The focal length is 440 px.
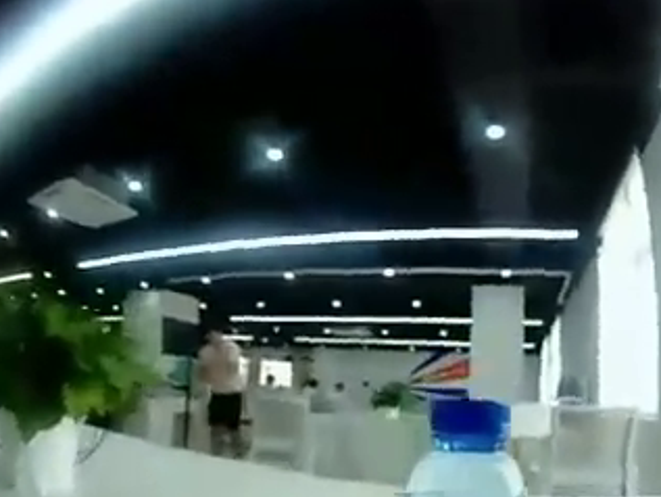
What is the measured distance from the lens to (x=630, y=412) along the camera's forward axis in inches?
65.46

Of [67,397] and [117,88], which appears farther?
[117,88]

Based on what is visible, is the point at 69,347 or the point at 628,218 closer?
the point at 69,347

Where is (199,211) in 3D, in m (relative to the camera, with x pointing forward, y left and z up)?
(4.263, 1.303, 0.396)

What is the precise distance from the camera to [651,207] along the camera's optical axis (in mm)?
2338

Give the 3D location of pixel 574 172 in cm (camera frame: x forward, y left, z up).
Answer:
(310.5, -188.7, 68.7)

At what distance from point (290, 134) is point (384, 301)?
2784 millimetres

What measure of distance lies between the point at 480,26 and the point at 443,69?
409 mm

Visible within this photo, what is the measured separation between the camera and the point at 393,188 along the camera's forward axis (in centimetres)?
370.0

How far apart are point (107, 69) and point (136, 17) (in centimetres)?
53.1

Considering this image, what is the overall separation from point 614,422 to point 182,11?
318.0 centimetres

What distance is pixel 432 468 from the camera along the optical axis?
0.582 feet

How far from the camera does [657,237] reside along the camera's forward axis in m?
2.22

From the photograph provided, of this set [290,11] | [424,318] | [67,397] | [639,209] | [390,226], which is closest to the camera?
[67,397]

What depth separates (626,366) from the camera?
8.850 ft

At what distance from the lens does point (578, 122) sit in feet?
8.61

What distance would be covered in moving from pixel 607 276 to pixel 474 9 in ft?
8.99

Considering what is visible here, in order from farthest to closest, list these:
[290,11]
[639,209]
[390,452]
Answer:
[639,209] → [290,11] → [390,452]

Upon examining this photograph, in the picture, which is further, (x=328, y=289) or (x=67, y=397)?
(x=328, y=289)

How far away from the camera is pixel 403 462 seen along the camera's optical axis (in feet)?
3.29

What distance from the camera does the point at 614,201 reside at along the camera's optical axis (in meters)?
3.29

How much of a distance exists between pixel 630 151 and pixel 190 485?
134.89 inches

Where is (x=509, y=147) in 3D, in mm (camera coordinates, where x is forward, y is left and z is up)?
(3007, -1273, 789)
